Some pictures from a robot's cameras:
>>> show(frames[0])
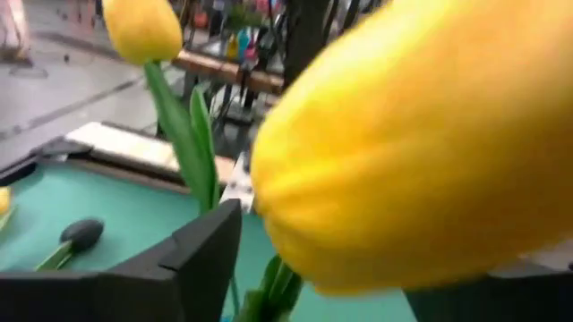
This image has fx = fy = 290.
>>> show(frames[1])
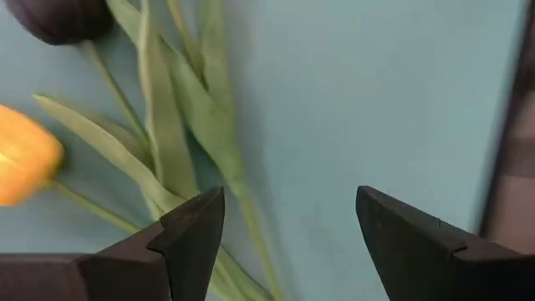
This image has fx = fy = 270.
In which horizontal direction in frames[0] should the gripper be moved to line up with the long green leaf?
left

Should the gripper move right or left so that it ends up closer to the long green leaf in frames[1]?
left

